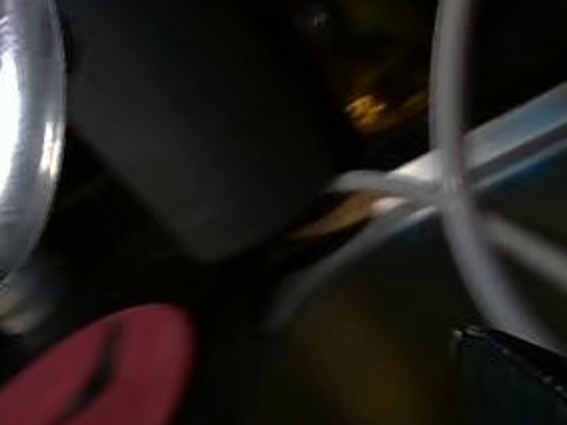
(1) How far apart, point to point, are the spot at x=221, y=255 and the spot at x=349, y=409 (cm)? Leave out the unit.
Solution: 10.6
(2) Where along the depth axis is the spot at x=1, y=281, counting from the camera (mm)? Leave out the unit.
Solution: 155
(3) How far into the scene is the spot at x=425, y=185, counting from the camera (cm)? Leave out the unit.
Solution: 41.0
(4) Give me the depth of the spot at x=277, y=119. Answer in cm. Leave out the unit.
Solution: 42.1
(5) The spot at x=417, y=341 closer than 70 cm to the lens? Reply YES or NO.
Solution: YES
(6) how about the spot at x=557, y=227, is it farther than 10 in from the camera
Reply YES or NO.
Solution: YES
